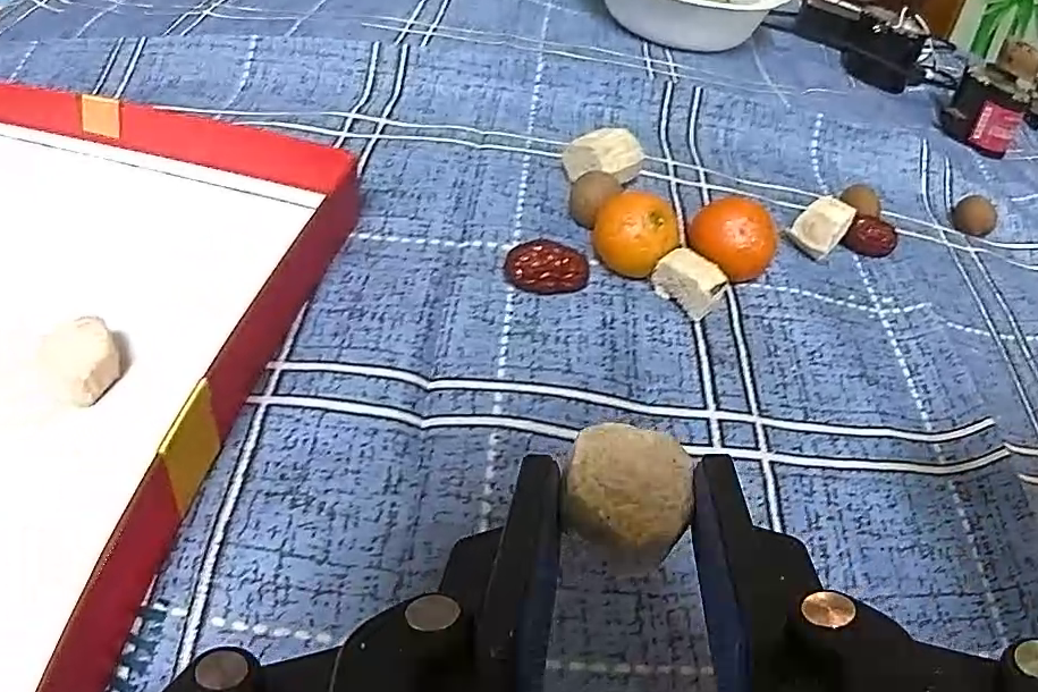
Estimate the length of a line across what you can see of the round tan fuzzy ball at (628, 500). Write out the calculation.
Physical size ≈ 2.4 cm
Edges: (623, 568), (634, 425)
Apparent size = √((634 − 623)² + (568 − 425)²) = 143 px
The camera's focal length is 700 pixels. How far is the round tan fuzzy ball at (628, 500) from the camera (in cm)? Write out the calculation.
Depth = focal length × physical size ÷ apparent size = 700 × 2.4 ÷ 143 = 11.7 cm
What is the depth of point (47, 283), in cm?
19.2
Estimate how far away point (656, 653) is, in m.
0.16
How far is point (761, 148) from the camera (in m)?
0.37
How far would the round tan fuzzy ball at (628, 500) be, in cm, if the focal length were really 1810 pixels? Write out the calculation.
Depth = focal length × physical size ÷ apparent size = 1810 × 2.4 ÷ 143 = 30.4 cm
